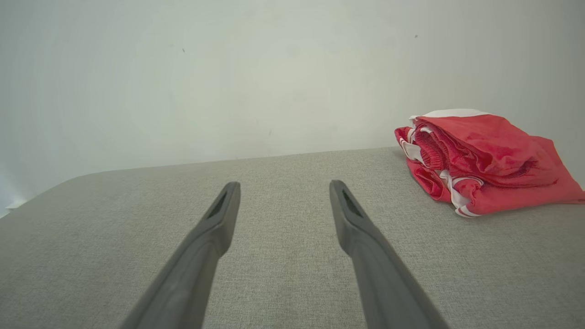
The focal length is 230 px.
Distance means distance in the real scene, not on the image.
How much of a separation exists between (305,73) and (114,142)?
2.128 feet

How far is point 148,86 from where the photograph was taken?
62.4 centimetres

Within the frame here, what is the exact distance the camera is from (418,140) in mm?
340

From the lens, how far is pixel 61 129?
0.718 metres

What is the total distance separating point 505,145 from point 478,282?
0.185m

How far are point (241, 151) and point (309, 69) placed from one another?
11.73 inches

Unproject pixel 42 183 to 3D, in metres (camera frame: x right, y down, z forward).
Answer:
(-0.980, -0.001, 0.835)

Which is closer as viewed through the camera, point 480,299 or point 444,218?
point 480,299

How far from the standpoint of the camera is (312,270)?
0.738 ft

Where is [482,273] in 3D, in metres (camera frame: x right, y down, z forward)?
(0.176, 0.084, 0.200)

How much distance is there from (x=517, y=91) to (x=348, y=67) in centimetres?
42.4

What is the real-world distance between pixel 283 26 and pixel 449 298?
599 mm

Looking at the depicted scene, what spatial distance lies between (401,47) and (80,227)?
0.727 meters

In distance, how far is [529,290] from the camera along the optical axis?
179 mm

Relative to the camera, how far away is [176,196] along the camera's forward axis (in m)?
0.382

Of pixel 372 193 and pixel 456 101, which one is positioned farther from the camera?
pixel 456 101

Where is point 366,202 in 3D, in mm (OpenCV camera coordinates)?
(100, 26, 300)

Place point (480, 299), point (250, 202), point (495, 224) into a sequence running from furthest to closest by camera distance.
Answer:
point (250, 202) → point (495, 224) → point (480, 299)

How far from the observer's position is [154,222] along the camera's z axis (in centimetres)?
32.2

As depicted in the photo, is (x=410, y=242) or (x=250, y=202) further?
(x=250, y=202)

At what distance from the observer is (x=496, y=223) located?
0.801ft

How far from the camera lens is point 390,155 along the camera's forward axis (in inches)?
16.60

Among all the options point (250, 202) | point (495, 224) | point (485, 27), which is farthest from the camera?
point (485, 27)
